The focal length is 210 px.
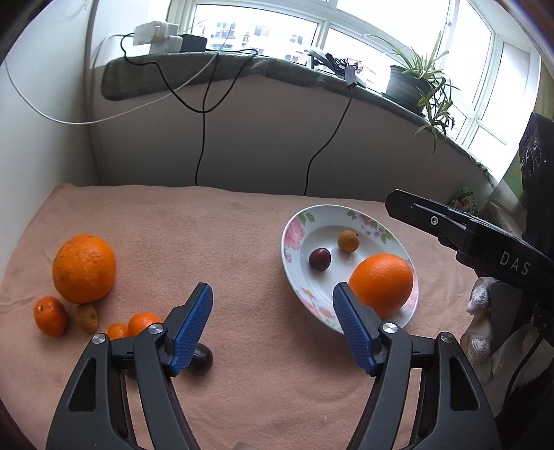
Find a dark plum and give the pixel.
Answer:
(320, 259)

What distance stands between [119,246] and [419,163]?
705mm

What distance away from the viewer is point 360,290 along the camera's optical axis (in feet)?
0.575

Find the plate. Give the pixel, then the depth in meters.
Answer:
[294,277], 0.187 meters

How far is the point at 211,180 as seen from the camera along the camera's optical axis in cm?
42.7

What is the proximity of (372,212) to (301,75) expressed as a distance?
28.1 cm

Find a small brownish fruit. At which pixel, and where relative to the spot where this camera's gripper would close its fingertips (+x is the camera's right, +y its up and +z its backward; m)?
[347,241], offset (0.090, 0.021, -0.115)

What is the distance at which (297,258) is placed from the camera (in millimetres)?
215

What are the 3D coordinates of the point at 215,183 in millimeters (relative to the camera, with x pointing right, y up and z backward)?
(-122, 99, -436)

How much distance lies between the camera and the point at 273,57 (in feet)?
0.941

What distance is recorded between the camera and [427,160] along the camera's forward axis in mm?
491

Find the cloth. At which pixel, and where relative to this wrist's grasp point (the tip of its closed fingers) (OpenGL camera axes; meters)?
[208,235], offset (-0.074, 0.028, -0.105)

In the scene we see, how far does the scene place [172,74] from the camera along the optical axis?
0.264m

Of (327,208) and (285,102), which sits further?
(285,102)

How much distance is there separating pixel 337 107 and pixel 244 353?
43.2 cm

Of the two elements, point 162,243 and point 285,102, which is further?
point 285,102

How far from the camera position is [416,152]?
46.6 centimetres

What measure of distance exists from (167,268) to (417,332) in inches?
11.68

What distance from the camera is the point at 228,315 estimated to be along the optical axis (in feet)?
0.587

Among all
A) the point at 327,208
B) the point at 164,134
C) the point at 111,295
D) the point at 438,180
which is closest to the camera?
the point at 111,295

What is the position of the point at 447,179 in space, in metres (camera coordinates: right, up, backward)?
(0.630, 0.184, -0.559)
